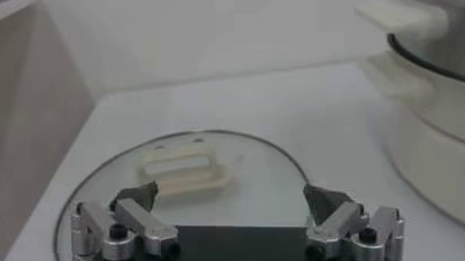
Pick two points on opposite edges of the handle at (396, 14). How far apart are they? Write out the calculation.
Actual span ≈ 7.8 cm
Endpoints: (360, 5), (447, 27)
Span in the image = √((447 - 360)² + (27 - 5)²) = 90 px
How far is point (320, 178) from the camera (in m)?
0.433
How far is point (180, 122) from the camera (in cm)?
58.8
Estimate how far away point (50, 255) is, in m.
0.384
